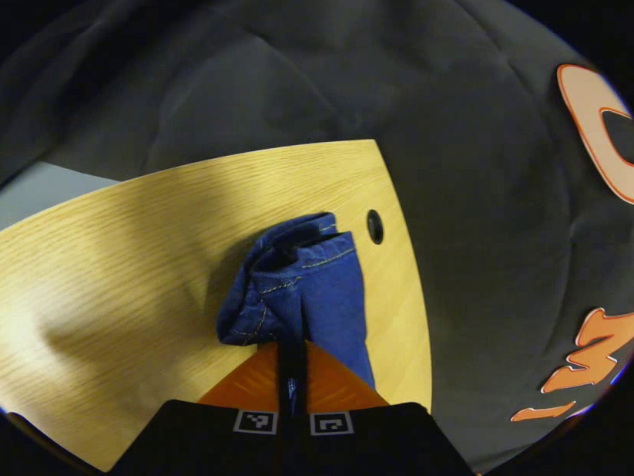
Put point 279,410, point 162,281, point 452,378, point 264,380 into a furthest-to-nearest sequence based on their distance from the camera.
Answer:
point 452,378 > point 162,281 > point 264,380 > point 279,410

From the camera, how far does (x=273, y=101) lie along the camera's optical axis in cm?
42.7

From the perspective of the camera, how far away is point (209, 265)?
0.147 metres

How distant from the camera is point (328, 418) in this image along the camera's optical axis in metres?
0.061

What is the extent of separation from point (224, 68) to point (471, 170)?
1.646 ft

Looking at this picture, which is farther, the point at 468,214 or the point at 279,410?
the point at 468,214

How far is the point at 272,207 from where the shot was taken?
20.3cm

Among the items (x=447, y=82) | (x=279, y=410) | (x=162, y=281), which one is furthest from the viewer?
(x=447, y=82)

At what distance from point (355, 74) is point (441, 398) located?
118.5 centimetres

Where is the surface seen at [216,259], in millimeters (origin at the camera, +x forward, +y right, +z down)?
(152, -66, 16)

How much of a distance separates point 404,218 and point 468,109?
29.1cm

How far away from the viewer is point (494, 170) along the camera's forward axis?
0.321 meters

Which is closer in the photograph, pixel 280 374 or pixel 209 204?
pixel 280 374

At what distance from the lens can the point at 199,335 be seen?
129 millimetres

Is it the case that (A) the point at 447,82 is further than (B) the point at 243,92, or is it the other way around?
(B) the point at 243,92

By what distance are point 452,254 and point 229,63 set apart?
624 millimetres

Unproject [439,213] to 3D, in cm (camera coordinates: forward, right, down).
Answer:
(44.8, 24.5, -5.6)

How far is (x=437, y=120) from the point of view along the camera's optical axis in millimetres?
342

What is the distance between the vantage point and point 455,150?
354 mm

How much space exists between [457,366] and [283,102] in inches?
36.56

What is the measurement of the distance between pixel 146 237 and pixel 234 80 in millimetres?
448

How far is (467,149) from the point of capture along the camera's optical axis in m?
0.338

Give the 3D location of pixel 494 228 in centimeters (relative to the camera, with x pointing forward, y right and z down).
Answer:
(37.3, 33.3, -2.1)
